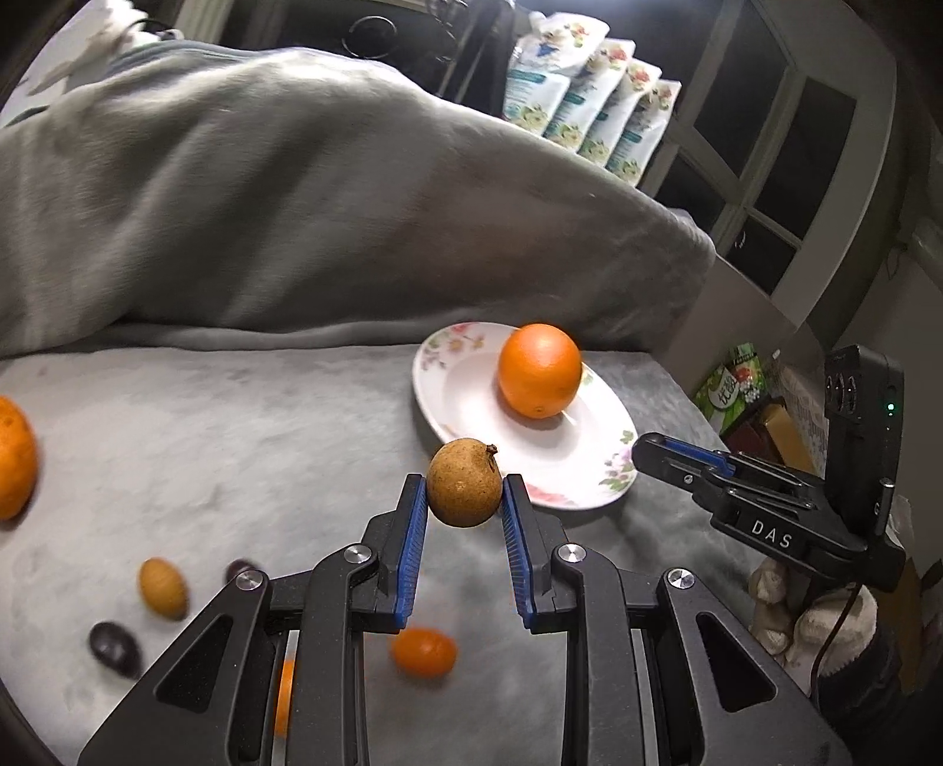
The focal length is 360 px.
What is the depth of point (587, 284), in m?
0.343
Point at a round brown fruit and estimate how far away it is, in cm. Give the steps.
Location: (465, 484)
Edges: (427, 482), (502, 482)
Size in the image = 502 − 427 = 75 px
Real size ≈ 2.4 cm
Distance = focal length × real size / size in the image = 360 × 2.4 / 75 = 11.5 cm
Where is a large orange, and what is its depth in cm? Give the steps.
Location: (539, 369)
Edges: (531, 420), (547, 324)
Size in the image = √((547 − 531)² + (420 − 324)²) = 97 px
Real size ≈ 7.1 cm
Distance = focal length × real size / size in the image = 360 × 7.1 / 97 = 26.4 cm
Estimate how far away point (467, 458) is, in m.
0.113
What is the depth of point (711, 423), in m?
0.685
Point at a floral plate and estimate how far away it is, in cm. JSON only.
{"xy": [471, 401], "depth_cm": 26.4}
